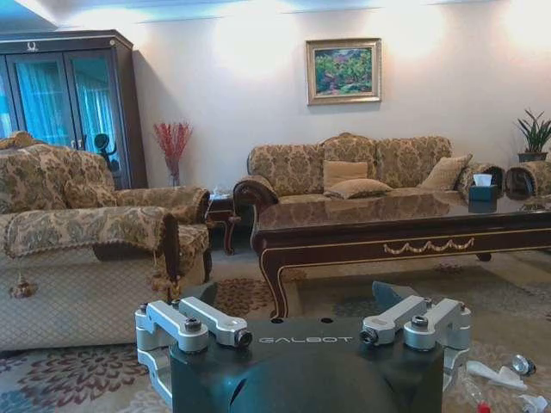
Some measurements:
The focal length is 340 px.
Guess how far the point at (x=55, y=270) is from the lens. 4.9 feet, roughly.
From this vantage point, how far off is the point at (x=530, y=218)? 5.5 feet.
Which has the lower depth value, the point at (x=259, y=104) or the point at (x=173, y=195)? The point at (x=173, y=195), it seems.
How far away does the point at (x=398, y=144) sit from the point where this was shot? I'd estimate 11.4 feet.
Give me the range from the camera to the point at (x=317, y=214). Close to 6.4 feet.
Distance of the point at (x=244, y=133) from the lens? I'd say 12.1 feet.
